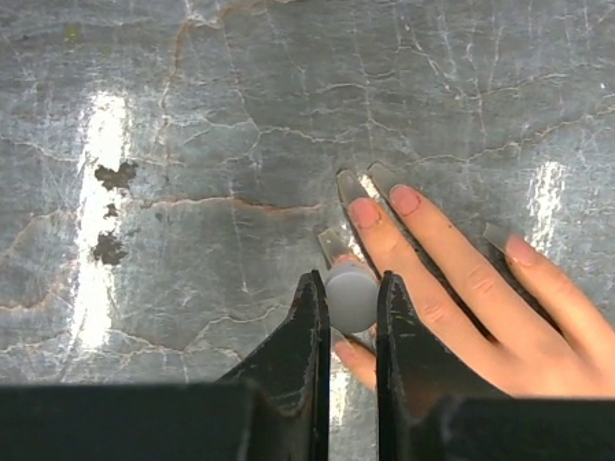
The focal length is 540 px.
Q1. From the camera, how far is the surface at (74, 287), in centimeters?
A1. About 19.4 cm.

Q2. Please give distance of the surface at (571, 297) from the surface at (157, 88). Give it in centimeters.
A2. They're about 17.5 cm apart.

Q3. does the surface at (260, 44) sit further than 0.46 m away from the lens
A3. No.

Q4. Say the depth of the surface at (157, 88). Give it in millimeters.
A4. About 186 mm from the camera.

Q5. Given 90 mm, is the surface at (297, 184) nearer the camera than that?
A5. No.

